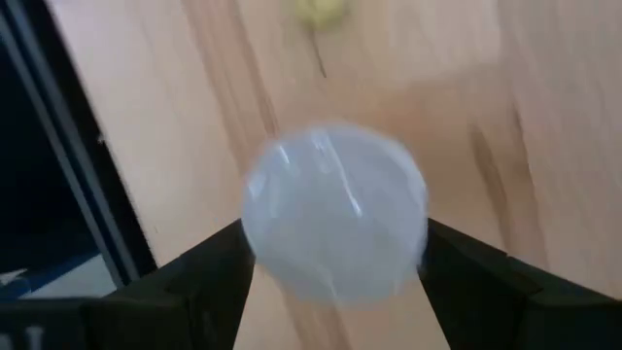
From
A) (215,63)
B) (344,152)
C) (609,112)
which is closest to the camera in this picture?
(344,152)

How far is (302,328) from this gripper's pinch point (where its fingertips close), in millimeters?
87

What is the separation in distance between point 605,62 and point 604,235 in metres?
0.065

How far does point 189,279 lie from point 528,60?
13.1cm

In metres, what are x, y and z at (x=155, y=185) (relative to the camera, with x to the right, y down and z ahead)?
(-0.083, 0.007, 0.167)

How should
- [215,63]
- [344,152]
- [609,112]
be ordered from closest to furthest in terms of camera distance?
[344,152]
[609,112]
[215,63]

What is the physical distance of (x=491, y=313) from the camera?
0.069 m

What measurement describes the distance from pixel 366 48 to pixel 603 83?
0.084 meters

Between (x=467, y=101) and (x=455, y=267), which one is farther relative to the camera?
(x=467, y=101)

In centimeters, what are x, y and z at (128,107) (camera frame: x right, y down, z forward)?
(-9.3, -3.4, 15.9)

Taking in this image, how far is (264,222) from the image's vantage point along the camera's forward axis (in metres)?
0.080

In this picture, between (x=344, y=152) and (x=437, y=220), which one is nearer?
(x=344, y=152)

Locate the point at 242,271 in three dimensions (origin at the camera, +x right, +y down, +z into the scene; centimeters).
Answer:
(-1.9, 2.7, 8.6)

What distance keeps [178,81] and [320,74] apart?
0.228ft

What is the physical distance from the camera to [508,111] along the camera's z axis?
4.66 inches

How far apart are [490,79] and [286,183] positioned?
9.2 cm

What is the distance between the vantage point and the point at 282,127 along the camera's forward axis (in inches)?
5.57

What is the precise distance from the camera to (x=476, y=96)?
120 millimetres

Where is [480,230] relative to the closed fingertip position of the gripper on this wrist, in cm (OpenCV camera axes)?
(6.2, 0.6, 2.3)

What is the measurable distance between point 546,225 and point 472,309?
0.250ft

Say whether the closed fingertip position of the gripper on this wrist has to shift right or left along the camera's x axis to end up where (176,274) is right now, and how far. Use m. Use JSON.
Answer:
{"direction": "left", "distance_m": 0.038}

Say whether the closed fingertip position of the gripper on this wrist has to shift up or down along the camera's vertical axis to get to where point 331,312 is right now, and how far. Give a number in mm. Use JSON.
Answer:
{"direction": "down", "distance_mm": 53}

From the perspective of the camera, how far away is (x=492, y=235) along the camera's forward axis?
5.16 inches

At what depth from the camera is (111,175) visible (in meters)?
0.168

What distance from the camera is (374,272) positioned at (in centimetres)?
7.8

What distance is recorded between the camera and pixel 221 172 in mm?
155
